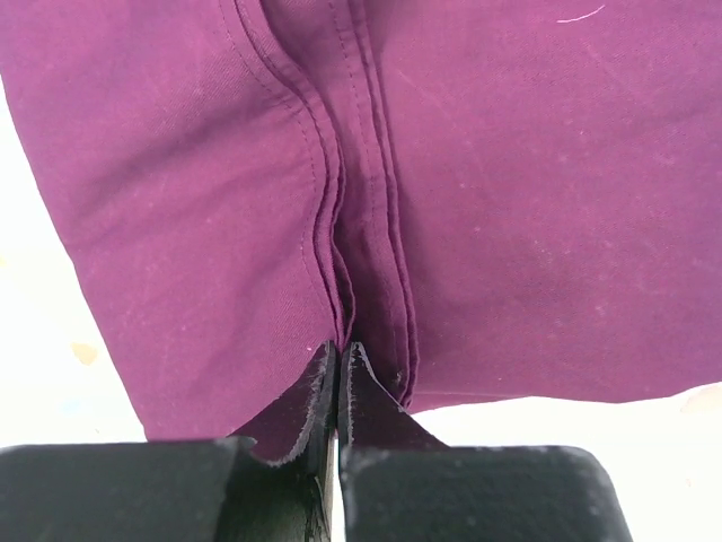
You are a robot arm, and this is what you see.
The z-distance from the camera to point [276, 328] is 0.180 meters.
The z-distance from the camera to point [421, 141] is 0.161 meters.
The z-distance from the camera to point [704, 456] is 0.188 meters.
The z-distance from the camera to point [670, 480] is 0.193 meters.
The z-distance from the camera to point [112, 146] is 0.163 meters.
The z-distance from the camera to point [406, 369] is 0.171 meters.
